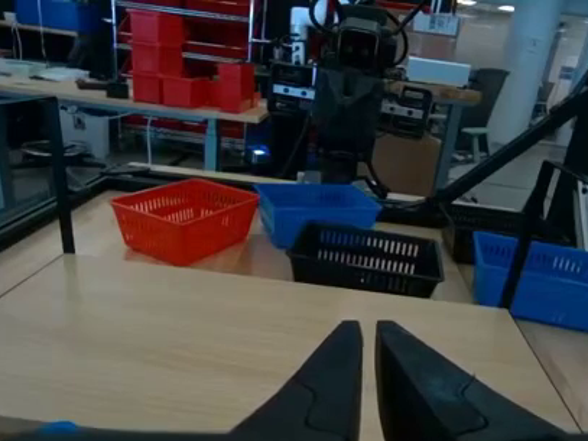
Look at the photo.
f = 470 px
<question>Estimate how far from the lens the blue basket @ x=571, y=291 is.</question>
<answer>18.8 in</answer>
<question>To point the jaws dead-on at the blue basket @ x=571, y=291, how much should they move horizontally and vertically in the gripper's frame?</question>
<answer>Right 9.2 in / down 5.2 in</answer>
